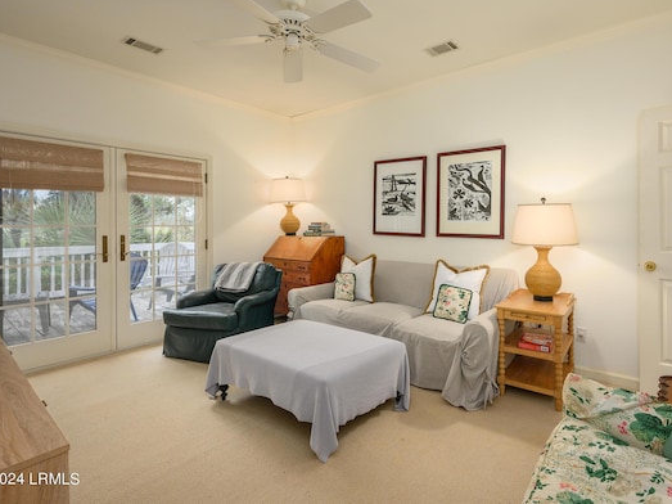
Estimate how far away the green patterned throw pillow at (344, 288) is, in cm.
404.3
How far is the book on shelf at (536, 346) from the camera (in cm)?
272.1
